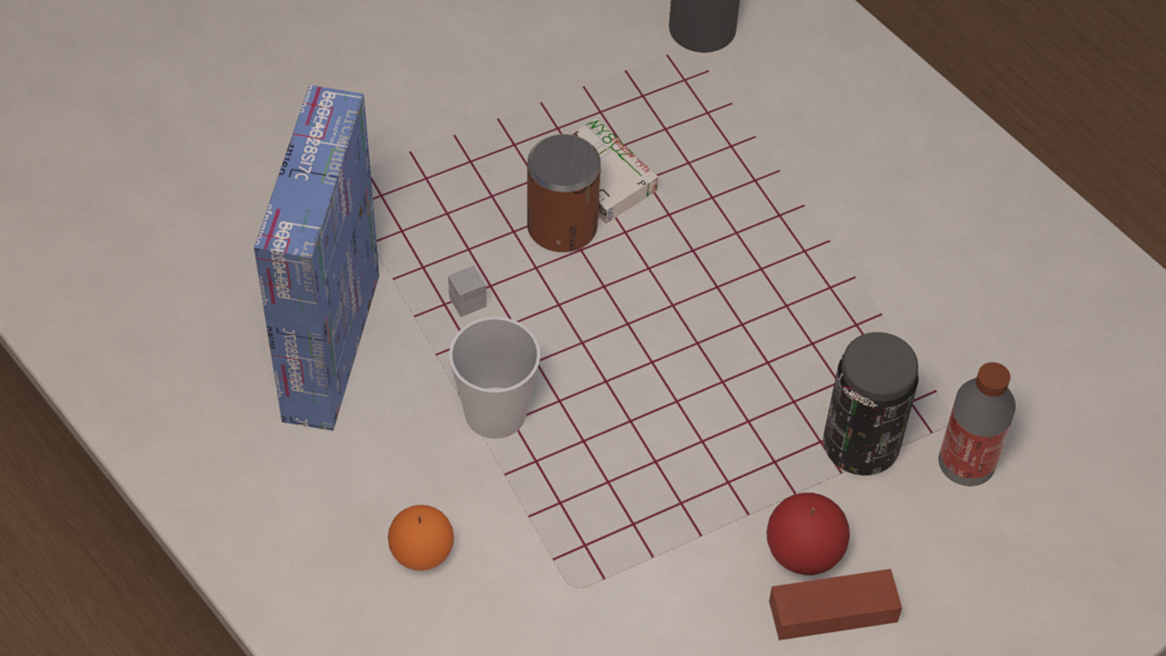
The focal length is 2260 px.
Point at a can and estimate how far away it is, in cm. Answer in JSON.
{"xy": [563, 192], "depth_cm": 224.9}
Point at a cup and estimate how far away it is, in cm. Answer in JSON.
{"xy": [495, 367], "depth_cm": 221.3}
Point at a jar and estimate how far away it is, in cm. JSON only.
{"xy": [871, 404], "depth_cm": 208.6}
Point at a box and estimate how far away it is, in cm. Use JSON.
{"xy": [319, 257], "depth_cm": 200.4}
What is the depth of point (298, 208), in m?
2.00
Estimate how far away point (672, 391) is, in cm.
224.3
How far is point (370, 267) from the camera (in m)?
2.26
